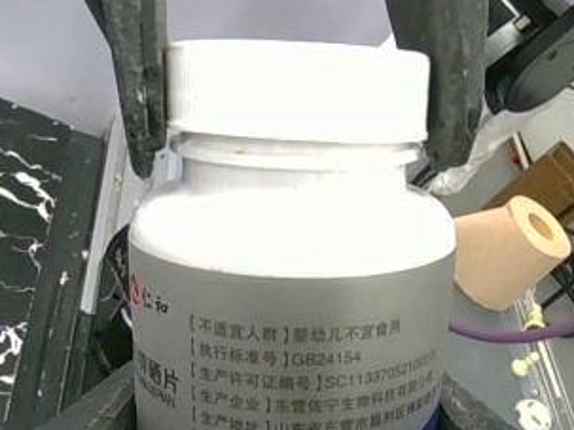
Looking through the camera, point <188, 69> is about 0.102 metres away.
A straight line from point <188, 69> to point <394, 55> would be 0.028 metres long.
From the viewpoint of this photo, point <370, 186> is 0.102 metres away.
